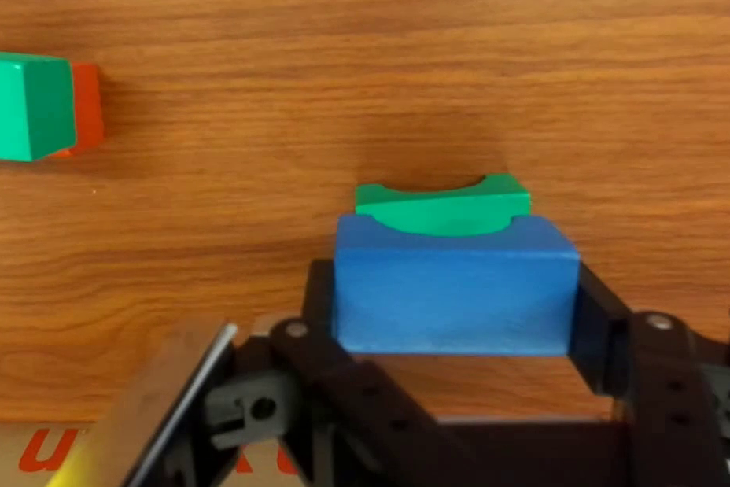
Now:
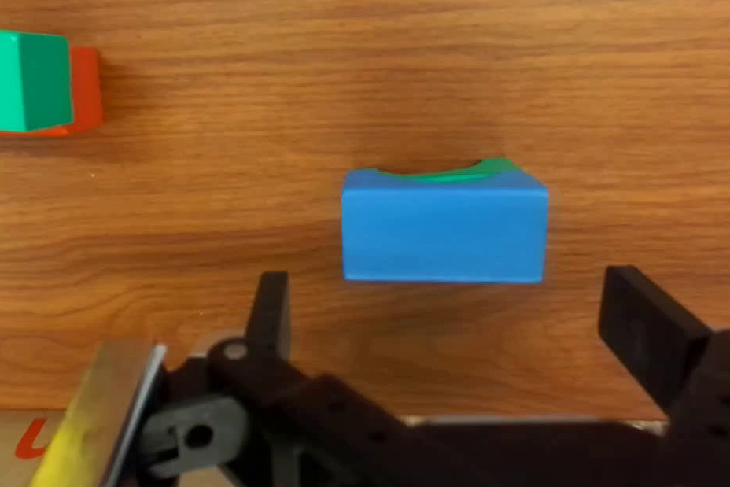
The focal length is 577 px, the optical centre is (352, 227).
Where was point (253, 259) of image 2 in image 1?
[258, 273]
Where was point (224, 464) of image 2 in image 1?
on the gripper
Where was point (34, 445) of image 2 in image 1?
[38, 458]
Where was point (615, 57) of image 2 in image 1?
[619, 73]
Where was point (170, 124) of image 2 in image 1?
[173, 140]
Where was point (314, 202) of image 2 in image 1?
[319, 217]
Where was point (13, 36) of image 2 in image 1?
[17, 65]
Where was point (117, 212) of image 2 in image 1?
[120, 228]
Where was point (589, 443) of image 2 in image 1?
on the gripper
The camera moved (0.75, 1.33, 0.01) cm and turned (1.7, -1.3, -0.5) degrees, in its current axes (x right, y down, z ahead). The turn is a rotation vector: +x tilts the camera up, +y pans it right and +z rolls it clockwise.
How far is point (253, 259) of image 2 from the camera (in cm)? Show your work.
Match in image 1: (258, 273)
Lens distortion: small
With the camera's turn undone = (258, 273) rotated by (-1.7, 1.3, 0.5) degrees = (271, 289)
Shift in y = 289 - 259 = 30 px
Pixels from centre = 289 - 227 = 62 px
Depth = (focal length × move down - pixels from centre × move ahead) / shift = (577 × 1.33 - 62 × 0.01) / 30 = (767.41 - 0.62) / 30 = 766.79 / 30 = 25.6 cm
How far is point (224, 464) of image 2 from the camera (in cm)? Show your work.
Match in image 1: it moves with the camera, so can't triangulate
Estimated depth ≈ 11.4 cm
